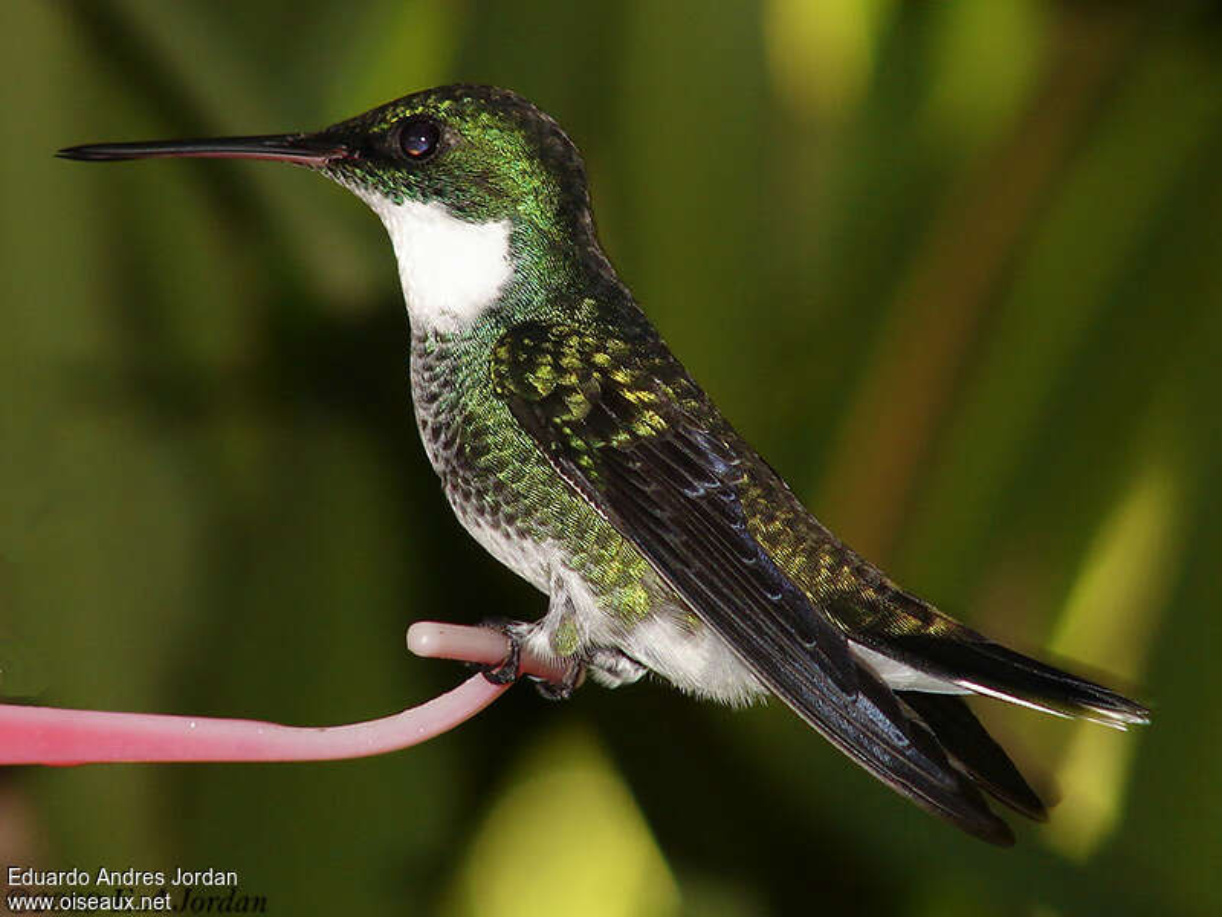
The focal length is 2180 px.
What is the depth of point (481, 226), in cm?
18.1
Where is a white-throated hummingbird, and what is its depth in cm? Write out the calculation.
Location: (640, 468)
Edges: (320, 132), (1007, 842)
Apparent size = √((1007 − 320)² + (842 − 132)²) = 988 px
Physical size ≈ 8.1 cm
Distance = focal length × physical size ÷ apparent size = 2180 × 8.1 ÷ 988 = 17.9 cm
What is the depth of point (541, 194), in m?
0.18
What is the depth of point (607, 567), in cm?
18.0
